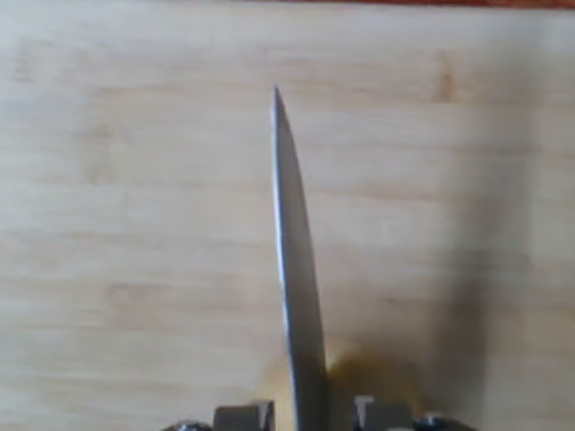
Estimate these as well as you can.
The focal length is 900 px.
Q1. How far away does the surface at [536, 90] sit from the point where this was shot? Roughly is fine.
A1. 35 cm

Q2. Give me the depth of the surface at [344, 16]. Roughly is fine.
A2. 36 cm

Q3. If I'm looking through this camera, how far away is the surface at [192, 92]? Roughly is fine.
A3. 37 cm

Q4. Range to the surface at [318, 182]? Roughly is fine.
A4. 36 cm

Q5. Roughly how far is the surface at [318, 182] from the surface at [192, 92] in the actual scene? Roughly is fine.
A5. 6 cm

